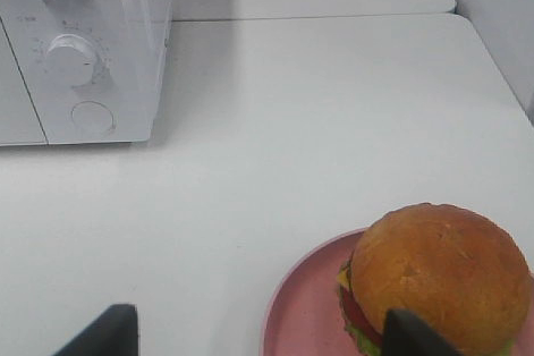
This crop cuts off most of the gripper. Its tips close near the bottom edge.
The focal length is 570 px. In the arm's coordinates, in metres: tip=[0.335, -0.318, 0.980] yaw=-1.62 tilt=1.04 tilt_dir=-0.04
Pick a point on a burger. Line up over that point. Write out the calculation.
Burger: pixel (440, 271)
Spot straight below the gripper: below the image
Gap right in the image ≈ 0.098 m
Gap up in the image ≈ 0.109 m
Image right, in the arm's axes = (cos(yaw), sin(yaw)) = (cos(-1.62), sin(-1.62)) = (-0.049, -0.999)
Image up, in the arm's axes = (-sin(yaw), cos(yaw)) = (0.999, -0.049)
Move = gap right × image right + gap up × image up = 0.098 × (-0.049, -0.999) + 0.109 × (0.999, -0.049) = (0.104, -0.103) m
Goal = tip + move = (0.335, -0.318) + (0.104, -0.103) = (0.439, -0.421) m
Length of the move = √(0.104² + (-0.103)²) = 0.146 m
Lined up before the move (within 0.02 m)? 0.146 ≥ 0.02, so no
